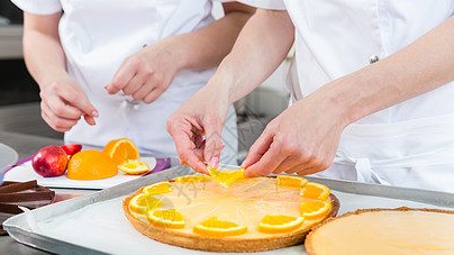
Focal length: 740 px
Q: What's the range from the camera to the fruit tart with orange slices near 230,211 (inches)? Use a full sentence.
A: The camera is separated from the fruit tart with orange slices near 230,211 by 38.3 in.
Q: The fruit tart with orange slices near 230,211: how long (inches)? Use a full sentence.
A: The estimate for the length of the fruit tart with orange slices near 230,211 is 11.0 in.
